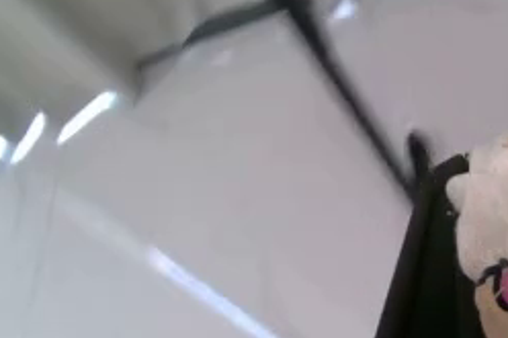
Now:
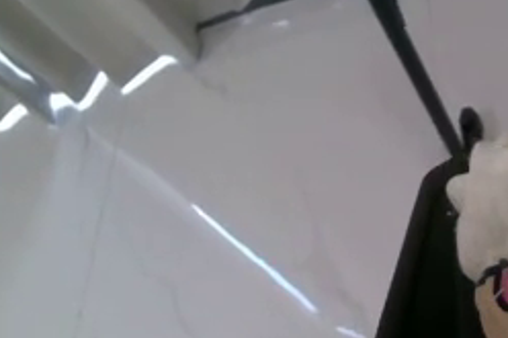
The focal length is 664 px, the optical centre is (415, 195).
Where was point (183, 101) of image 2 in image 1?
[124, 142]
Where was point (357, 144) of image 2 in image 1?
[304, 175]
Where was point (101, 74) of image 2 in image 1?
[39, 117]
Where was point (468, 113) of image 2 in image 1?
[415, 134]
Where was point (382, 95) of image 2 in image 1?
[327, 124]
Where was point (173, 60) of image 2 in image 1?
[112, 100]
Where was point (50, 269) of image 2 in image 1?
out of view
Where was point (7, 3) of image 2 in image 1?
out of view
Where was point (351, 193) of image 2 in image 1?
[299, 227]
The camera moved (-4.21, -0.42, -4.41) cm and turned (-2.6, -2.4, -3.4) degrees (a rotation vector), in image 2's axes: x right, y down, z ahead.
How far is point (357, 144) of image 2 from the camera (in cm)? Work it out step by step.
Same point in image 1: (304, 175)
Lens distortion: small
Corrected for the turn = (304, 175) rotated by (2.6, 2.4, 3.4) degrees = (334, 139)
Parallax in x = 334 - 357 = -23 px
Pixels from centre = 334 - 415 = -81 px
Depth = (focal length * move right - pixels from centre * move ahead) / parallax = (664 * (-4.21) - (-81) * (-4.41)) / (-23) = (-2795.44 - 357.21) / (-23) = -3152.65 / (-23) = 137.1 cm
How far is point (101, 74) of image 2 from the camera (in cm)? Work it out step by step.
Same point in image 1: (39, 117)
Lens distortion: too large to triangulate
Depth ~ 167.9 cm
